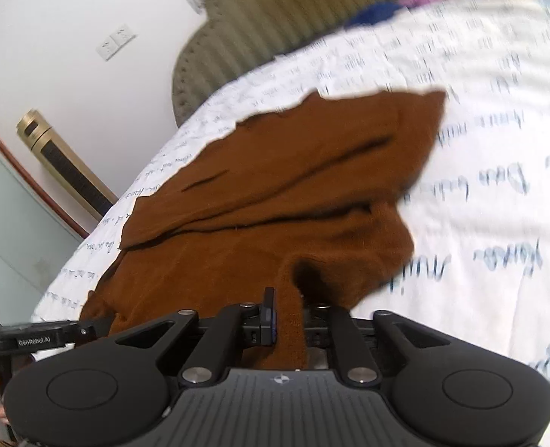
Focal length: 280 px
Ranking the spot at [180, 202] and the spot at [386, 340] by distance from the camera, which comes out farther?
That's the spot at [180, 202].
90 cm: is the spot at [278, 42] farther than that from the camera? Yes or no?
yes
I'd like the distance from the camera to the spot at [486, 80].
I'd say 21.2 cm.
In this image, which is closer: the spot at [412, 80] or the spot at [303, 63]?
Going with the spot at [412, 80].
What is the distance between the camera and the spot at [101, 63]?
Around 91.3 cm.
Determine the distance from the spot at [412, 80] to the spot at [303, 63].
35.5 cm or so.
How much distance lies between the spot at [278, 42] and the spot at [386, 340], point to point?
About 134.1 cm apart.
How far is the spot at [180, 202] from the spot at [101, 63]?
Around 108.0 cm, point to point.
